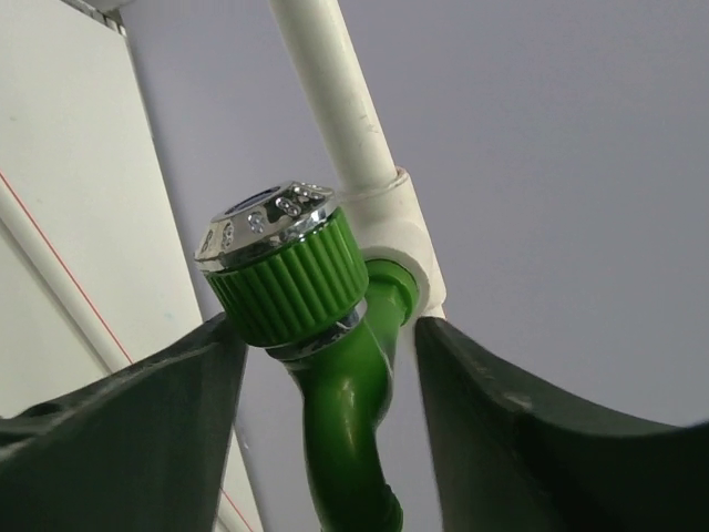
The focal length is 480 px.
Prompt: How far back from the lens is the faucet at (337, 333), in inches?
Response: 4.6 in, roughly.

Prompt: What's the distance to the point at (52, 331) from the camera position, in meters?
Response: About 0.461 m from the camera.

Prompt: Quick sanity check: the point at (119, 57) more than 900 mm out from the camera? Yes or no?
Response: no

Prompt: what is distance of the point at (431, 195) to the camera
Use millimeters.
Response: About 638 mm.

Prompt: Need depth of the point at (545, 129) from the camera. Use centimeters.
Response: About 59.1 cm from the camera.

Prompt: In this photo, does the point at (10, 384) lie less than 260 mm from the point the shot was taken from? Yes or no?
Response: no

